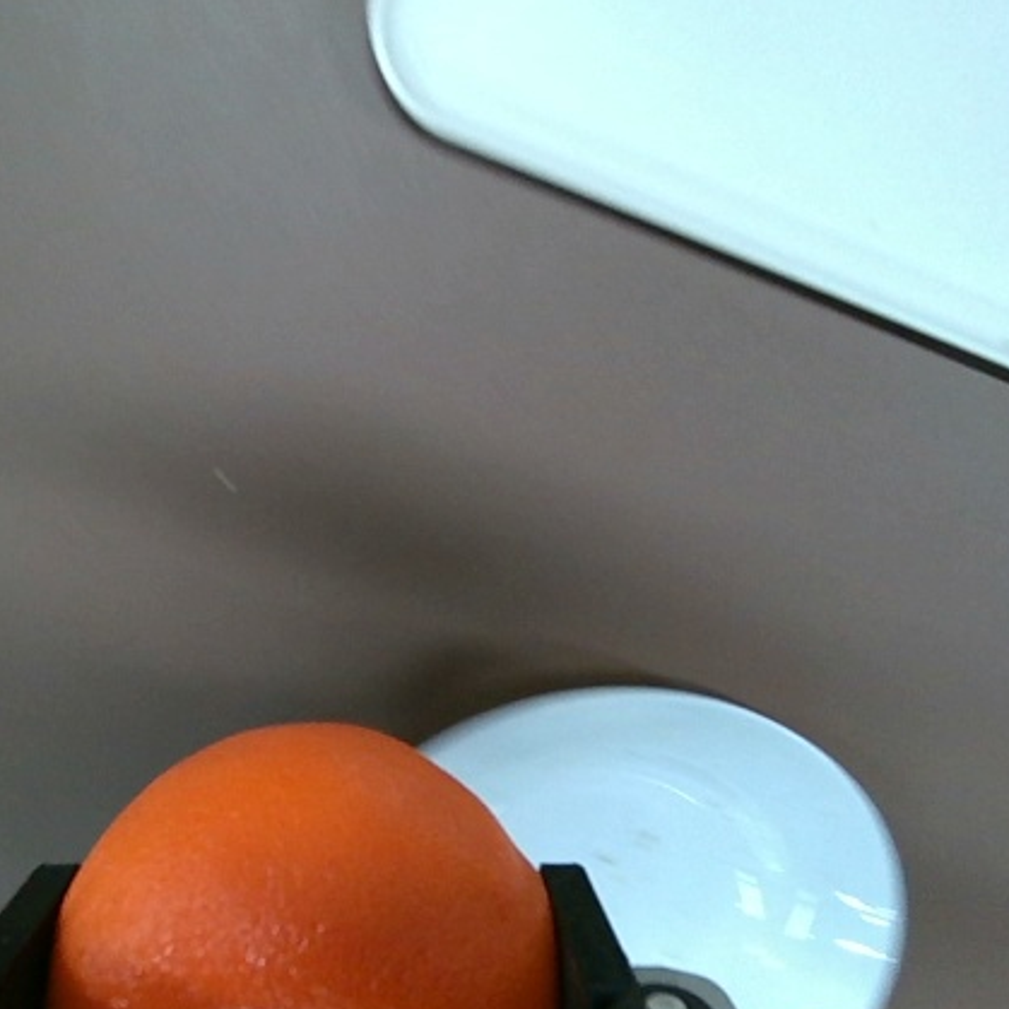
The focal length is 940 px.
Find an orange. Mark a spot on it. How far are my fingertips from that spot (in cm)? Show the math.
Where the fingertips would meet: at (310, 898), depth ≈ 16.4 cm
Orange: at (304, 925), depth ≈ 11.7 cm
Ahead = object depth − fingertip depth = 11.7 − 16.4 = -4.7 cm
Right of the fingertips ≈ 0.2 cm
Down from the fingertips ≈ -1.4 cm
Straight-line distance = √(ahead² + right² + down²) = √((-4.7)² + 0.2² + (-1.4)²) = 4.9 cm
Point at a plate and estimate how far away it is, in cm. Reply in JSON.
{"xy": [738, 858], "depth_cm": 35.7}
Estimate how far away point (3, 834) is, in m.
0.356
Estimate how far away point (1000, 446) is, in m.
0.324
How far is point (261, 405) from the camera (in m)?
0.312
